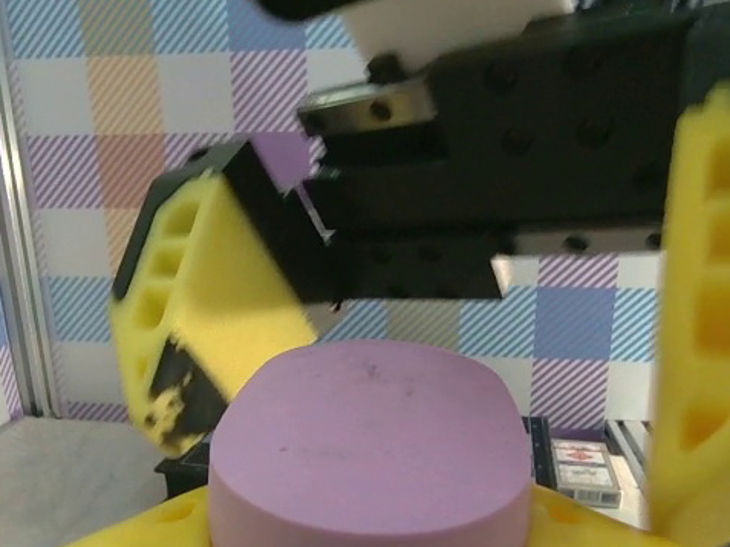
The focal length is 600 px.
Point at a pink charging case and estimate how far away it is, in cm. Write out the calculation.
Pixel: (371, 481)
Endpoints: (210, 502), (530, 502)
Size in pixels = 530 - 210 = 320 px
Actual size ≈ 3.5 cm
Distance from the camera = focal length × actual size / size in pixels = 600 × 3.5 / 320 = 6.6 cm
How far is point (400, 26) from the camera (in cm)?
13.7
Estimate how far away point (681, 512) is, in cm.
7.1
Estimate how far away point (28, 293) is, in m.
0.757
